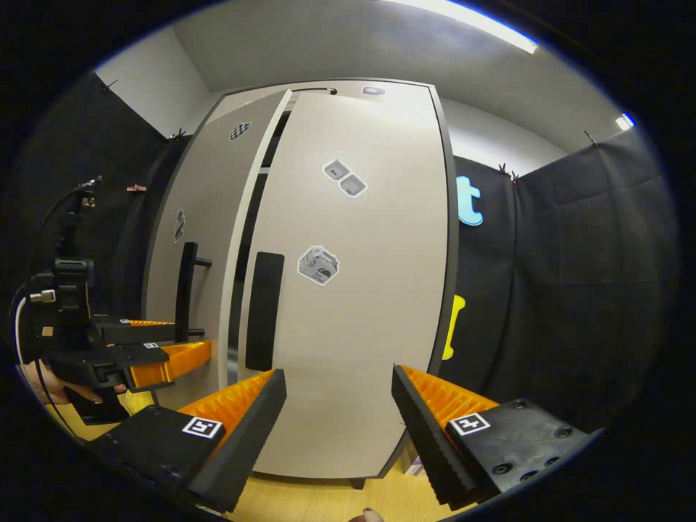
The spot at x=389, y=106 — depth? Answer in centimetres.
Approximately 34.2 cm.
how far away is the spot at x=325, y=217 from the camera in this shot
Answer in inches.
Approximately 11.9 in.
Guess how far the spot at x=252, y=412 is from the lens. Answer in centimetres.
Approximately 8.1 cm.
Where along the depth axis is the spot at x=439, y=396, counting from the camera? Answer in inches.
Approximately 3.7 in.
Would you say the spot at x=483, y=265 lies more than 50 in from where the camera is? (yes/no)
No.
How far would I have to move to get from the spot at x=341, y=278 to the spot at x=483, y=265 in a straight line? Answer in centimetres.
Approximately 84.9 cm.
